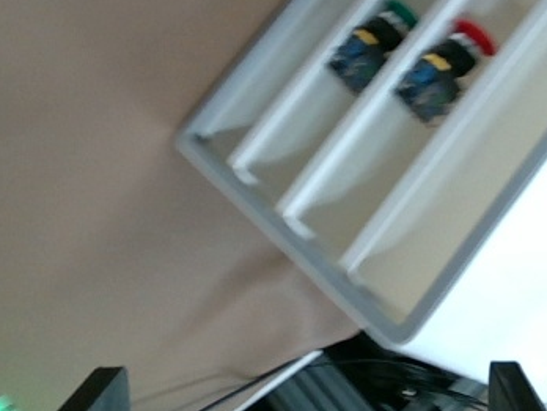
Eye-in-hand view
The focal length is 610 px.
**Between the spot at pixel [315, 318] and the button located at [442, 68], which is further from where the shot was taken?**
The spot at pixel [315, 318] sits farther back.

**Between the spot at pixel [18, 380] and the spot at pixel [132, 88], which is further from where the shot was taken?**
The spot at pixel [18, 380] sits farther back.

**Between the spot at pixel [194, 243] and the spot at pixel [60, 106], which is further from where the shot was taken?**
The spot at pixel [194, 243] sits farther back.

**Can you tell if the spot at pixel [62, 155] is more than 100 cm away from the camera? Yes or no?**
No

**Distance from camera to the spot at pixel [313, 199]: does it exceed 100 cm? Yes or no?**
No

